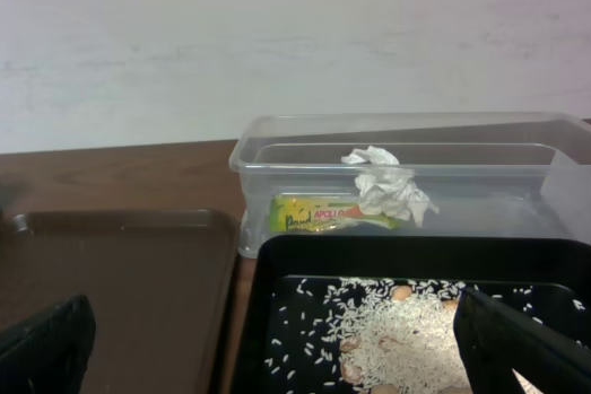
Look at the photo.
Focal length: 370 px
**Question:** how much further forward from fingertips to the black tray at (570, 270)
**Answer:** Still 17 centimeters.

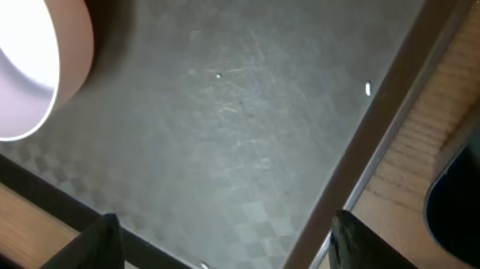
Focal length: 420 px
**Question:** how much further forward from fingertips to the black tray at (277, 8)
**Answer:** Still 14 centimeters.

